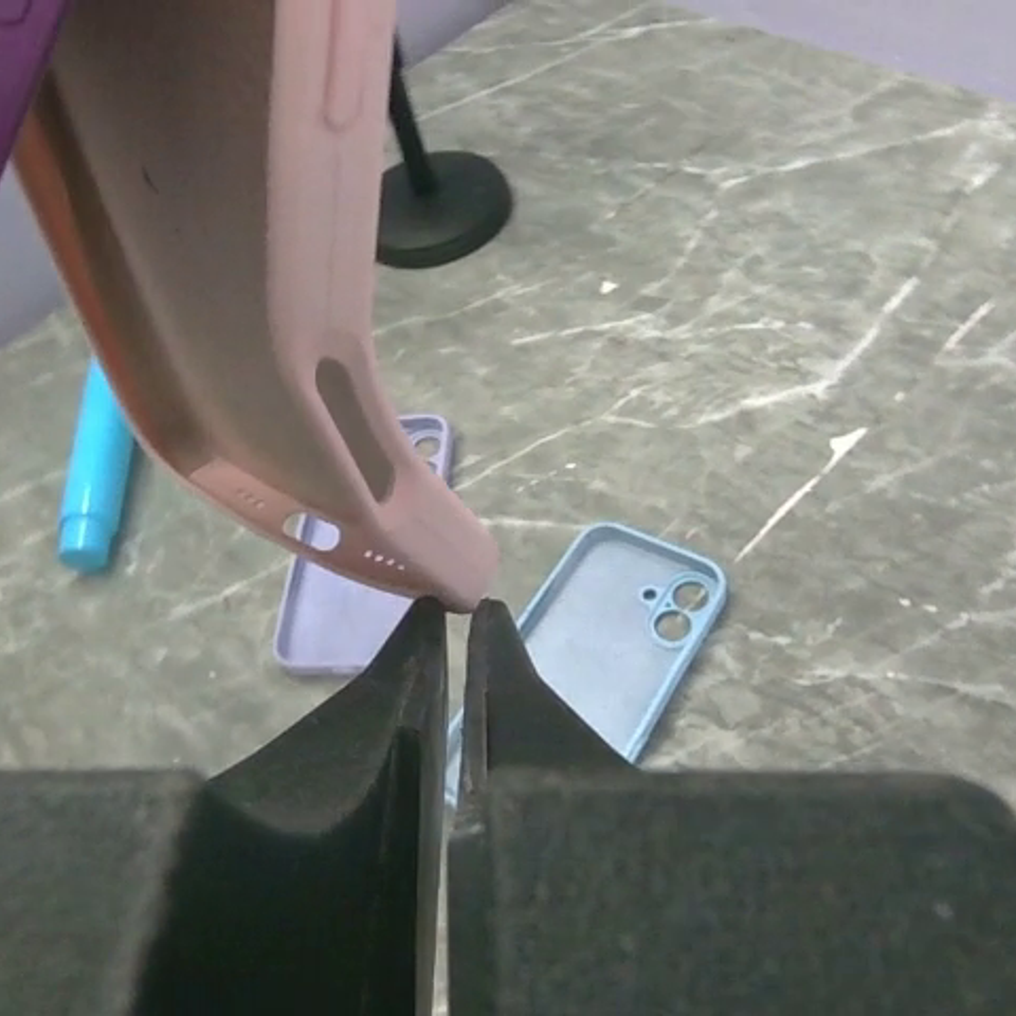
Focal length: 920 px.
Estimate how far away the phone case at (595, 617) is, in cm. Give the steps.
Physical size ≈ 7.9 cm
Edge pixels: (542, 587), (687, 670)
Size in the image = √((687 − 542)² + (670 − 587)²) = 167 px
Distance from the camera = focal length × physical size / size in the image = 920 × 7.9 / 167 = 43.5 cm
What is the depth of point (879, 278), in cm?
51.2
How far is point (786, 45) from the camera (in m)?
0.67
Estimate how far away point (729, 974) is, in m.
0.03
